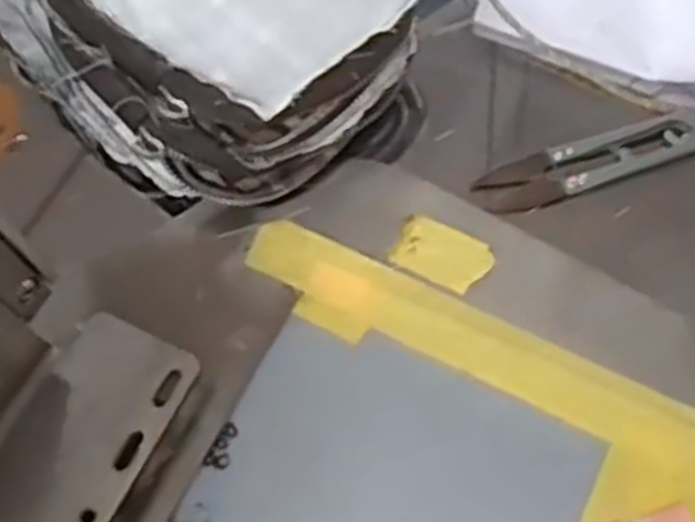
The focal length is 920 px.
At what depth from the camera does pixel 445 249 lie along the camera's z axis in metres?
0.379

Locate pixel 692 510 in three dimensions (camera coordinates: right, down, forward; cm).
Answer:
(12.2, 8.6, 32.9)

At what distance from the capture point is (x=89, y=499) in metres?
0.342

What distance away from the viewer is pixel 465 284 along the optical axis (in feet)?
1.218

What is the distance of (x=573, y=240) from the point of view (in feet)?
1.229

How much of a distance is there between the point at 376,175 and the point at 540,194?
0.230 ft

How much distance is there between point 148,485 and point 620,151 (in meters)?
0.232

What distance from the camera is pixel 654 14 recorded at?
0.399 m

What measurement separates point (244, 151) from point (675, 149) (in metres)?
0.182

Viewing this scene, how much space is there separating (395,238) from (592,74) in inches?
4.72

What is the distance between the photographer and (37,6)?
15.67 inches

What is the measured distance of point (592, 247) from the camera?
0.372 meters

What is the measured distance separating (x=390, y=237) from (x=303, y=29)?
0.094 meters

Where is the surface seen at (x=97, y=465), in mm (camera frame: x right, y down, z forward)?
(-90, 73, 349)

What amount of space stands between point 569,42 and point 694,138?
7.1cm

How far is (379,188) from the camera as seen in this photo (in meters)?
0.391

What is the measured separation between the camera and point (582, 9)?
408mm

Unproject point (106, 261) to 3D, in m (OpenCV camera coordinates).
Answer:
(-0.107, -0.001, 0.417)
